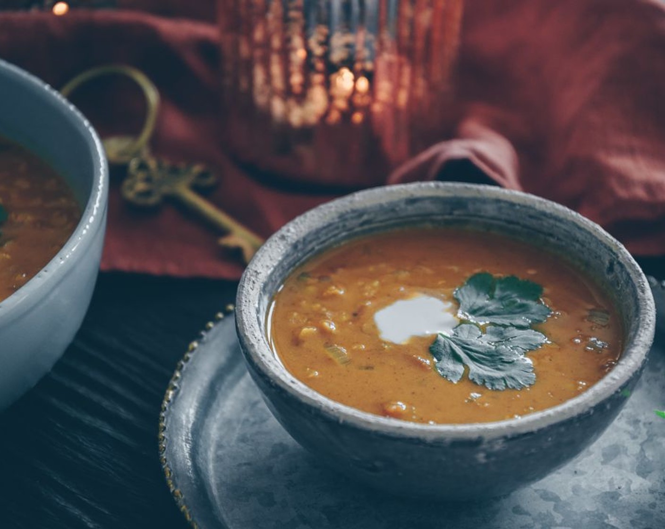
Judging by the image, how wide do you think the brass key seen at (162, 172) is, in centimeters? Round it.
3
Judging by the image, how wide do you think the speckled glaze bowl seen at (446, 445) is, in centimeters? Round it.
13
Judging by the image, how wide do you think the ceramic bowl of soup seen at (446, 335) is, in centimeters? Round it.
14
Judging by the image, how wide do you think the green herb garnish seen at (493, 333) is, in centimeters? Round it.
4
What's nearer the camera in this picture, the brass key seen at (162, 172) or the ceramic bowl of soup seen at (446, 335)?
ceramic bowl of soup
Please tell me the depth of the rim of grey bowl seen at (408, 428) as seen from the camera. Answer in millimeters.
423
